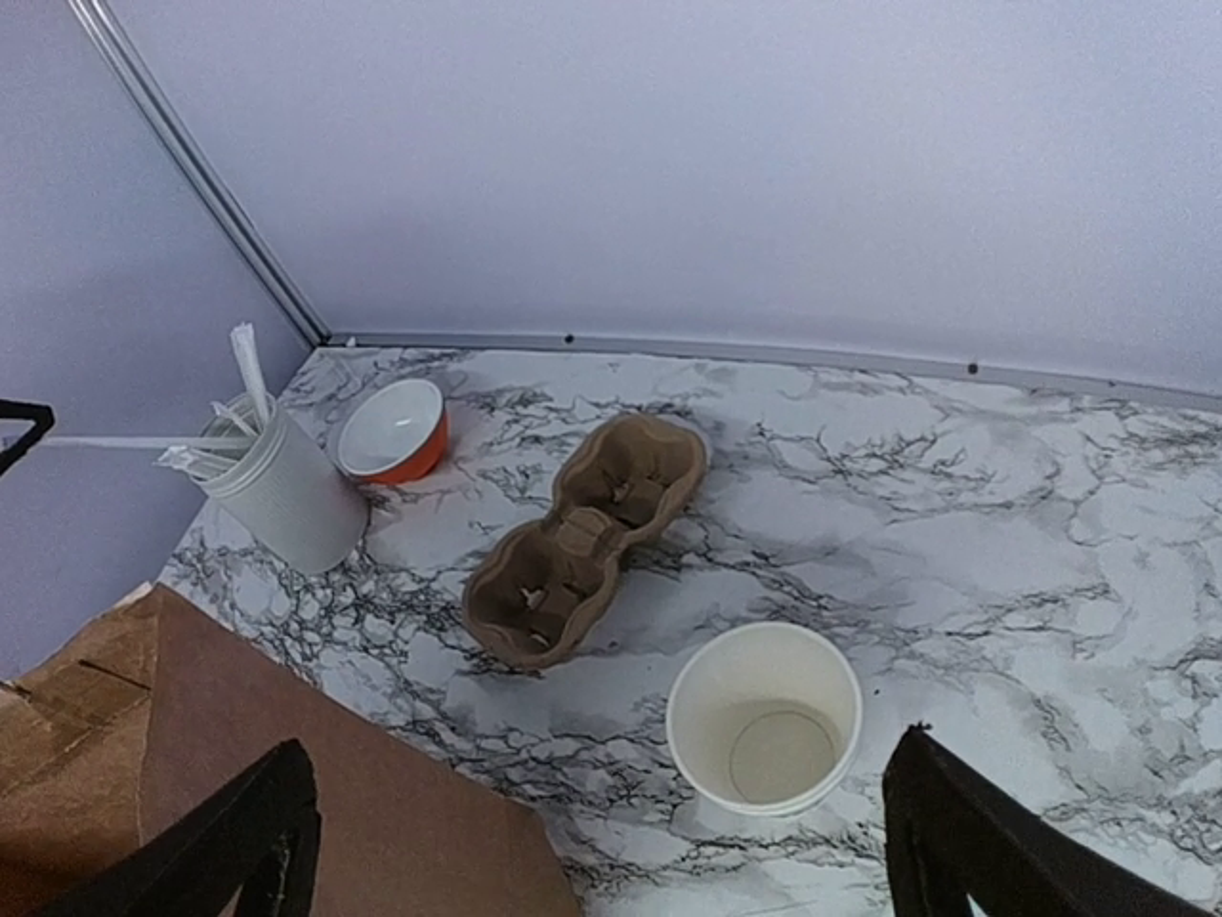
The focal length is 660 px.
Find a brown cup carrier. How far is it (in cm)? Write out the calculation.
Position in the image: (545, 583)
Opposite edges: (490, 652), (674, 425)
Size in pixels = sqrt((674 - 490)^2 + (652 - 425)^2) = 292 px
Actual size: about 21.4 cm
Depth = focal length * actual size / size in pixels = 660 * 21.4 / 292 = 48.4 cm
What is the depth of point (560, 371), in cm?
66.0
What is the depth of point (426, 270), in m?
0.719
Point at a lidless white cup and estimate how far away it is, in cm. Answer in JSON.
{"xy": [766, 705], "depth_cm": 35.2}
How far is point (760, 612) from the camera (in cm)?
43.1
